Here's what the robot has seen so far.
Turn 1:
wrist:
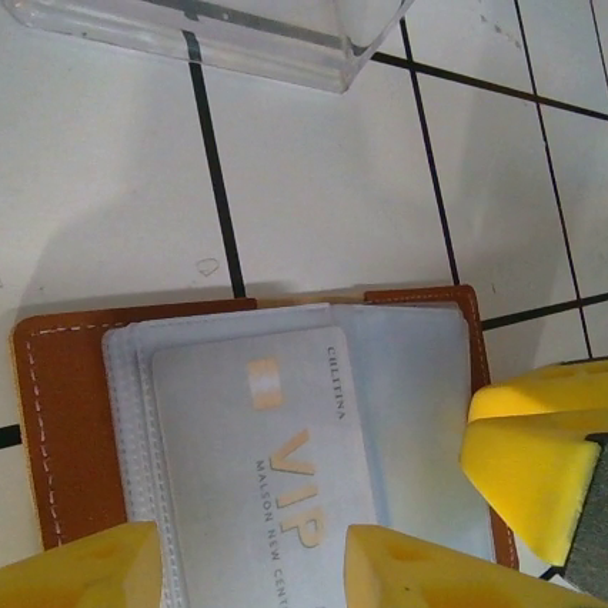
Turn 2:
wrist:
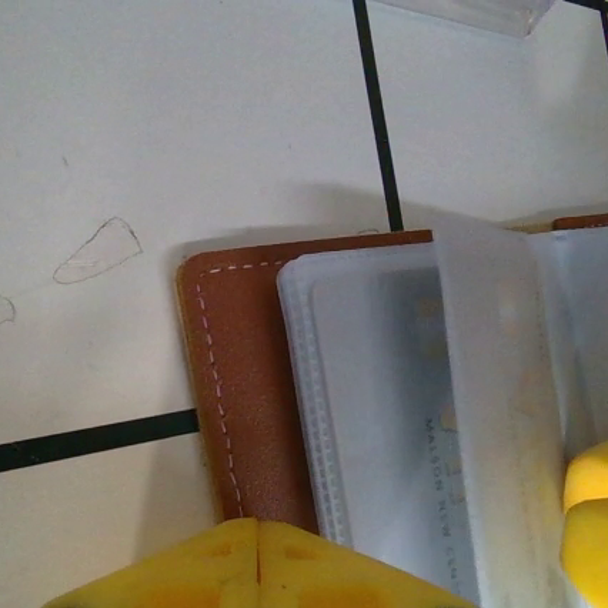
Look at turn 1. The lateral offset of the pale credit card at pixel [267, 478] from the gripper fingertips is 0.4 centimeters to the right.
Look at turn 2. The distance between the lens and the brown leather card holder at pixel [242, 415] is 9.6 centimeters.
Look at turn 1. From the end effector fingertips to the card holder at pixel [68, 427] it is 4.4 centimeters.
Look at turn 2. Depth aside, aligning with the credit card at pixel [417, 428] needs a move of 3.0 centimeters to the right and 1.3 centimeters up.
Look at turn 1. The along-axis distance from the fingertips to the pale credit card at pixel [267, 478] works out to 3.2 centimeters.
